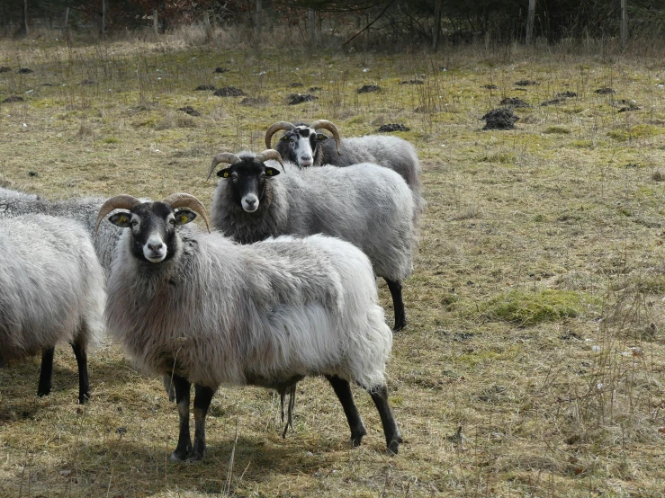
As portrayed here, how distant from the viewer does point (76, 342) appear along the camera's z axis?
23.5 feet

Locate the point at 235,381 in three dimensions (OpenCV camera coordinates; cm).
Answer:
(-67, 92, 574)

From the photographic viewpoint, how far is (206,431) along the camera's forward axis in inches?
250

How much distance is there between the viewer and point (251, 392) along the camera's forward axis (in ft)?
23.5

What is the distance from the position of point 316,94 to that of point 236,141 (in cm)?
433

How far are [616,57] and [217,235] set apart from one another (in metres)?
17.3

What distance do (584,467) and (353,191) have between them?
421cm

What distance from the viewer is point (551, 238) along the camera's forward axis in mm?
10438

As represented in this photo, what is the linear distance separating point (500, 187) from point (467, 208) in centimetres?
131

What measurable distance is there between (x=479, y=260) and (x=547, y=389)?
3.55 m

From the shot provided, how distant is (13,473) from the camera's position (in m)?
5.45

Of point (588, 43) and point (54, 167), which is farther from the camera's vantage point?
point (588, 43)

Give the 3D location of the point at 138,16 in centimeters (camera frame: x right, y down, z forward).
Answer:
(-836, -1000, 3578)

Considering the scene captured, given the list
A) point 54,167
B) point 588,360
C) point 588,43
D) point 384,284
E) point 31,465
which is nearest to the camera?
point 31,465

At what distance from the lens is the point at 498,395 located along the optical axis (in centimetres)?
673

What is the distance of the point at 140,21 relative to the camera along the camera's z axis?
1453 inches

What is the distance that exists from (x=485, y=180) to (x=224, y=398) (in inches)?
291

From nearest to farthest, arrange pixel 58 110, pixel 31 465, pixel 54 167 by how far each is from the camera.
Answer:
pixel 31 465 < pixel 54 167 < pixel 58 110

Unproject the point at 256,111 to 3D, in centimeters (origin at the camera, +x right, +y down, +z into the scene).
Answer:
(-165, -295, 1791)

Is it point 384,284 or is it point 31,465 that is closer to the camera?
point 31,465

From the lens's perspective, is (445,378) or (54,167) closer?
(445,378)

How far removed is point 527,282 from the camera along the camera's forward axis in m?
9.10

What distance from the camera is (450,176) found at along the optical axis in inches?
530
